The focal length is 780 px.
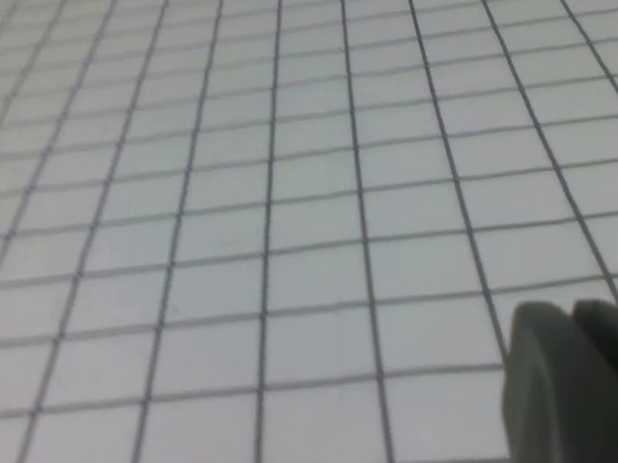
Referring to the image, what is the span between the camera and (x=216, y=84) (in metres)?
0.523

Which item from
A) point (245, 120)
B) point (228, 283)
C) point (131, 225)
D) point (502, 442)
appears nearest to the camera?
point (502, 442)

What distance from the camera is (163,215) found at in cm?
42.3

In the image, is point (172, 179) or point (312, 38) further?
point (312, 38)

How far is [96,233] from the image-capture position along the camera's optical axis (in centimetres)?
41.9

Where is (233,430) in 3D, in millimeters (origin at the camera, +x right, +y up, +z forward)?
(-30, -78, 310)

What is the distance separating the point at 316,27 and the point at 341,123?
0.431ft

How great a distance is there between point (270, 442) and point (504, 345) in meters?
0.101

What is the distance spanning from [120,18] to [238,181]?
271 millimetres

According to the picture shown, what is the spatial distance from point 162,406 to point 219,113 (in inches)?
8.90

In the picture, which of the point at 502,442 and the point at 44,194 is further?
the point at 44,194

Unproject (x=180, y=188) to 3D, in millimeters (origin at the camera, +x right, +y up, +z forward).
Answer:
(-73, 25, 439)

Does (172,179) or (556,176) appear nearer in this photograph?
(556,176)

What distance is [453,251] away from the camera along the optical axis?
366 mm

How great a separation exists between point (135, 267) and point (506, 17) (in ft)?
0.998

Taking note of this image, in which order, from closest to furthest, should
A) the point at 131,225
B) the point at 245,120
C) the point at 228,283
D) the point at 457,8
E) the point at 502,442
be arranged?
the point at 502,442 → the point at 228,283 → the point at 131,225 → the point at 245,120 → the point at 457,8

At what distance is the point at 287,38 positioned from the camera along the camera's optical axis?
55.8 centimetres

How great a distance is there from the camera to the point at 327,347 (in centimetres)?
33.4

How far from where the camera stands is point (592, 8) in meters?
0.521

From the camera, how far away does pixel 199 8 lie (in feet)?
2.042

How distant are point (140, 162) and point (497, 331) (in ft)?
0.790

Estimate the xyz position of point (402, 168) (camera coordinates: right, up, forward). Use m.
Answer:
(0.050, 0.034, 0.420)

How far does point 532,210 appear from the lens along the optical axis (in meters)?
0.380
